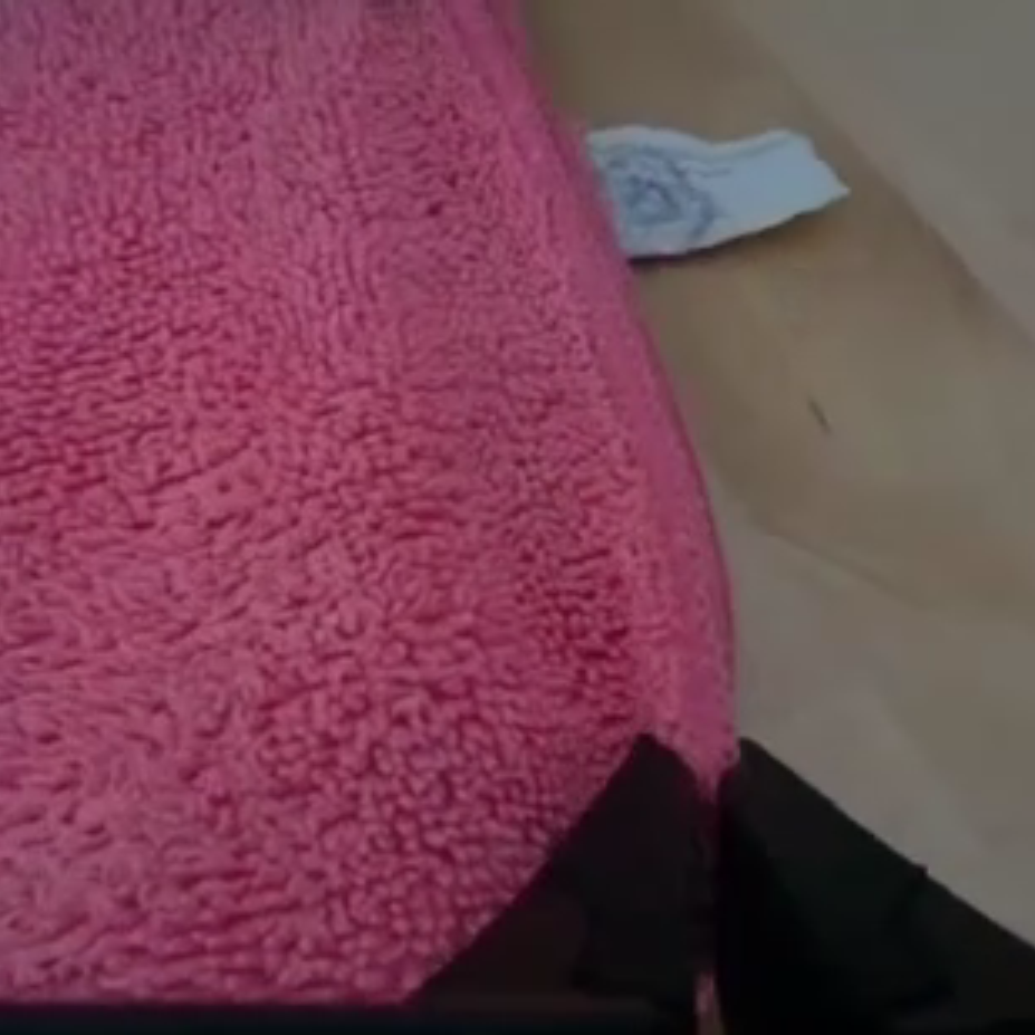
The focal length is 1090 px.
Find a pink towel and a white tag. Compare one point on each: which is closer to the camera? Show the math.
Pink towel: at (132, 587), depth ≈ 11.6 cm
White tag: at (698, 195), depth ≈ 14.0 cm
Compare the depths: 11.6 < 14.0
Closer: pink towel
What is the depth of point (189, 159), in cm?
14.0
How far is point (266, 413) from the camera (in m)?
0.12
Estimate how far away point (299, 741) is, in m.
0.11
